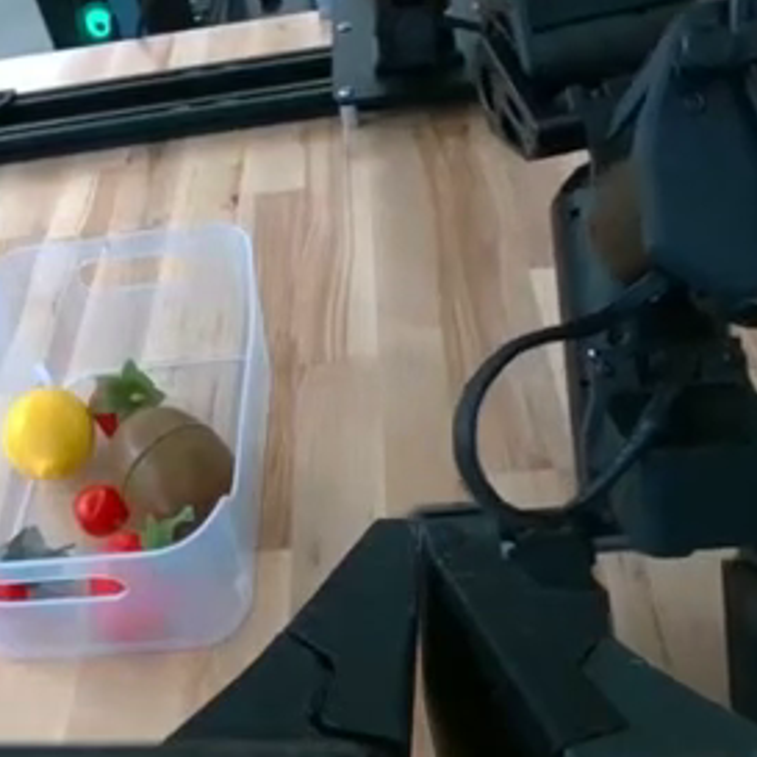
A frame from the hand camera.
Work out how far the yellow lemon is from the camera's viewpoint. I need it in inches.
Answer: 16.5in
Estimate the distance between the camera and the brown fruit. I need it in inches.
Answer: 15.7in
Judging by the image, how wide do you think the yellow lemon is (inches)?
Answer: 1.6in
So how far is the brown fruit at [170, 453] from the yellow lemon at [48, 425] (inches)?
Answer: 2.6in
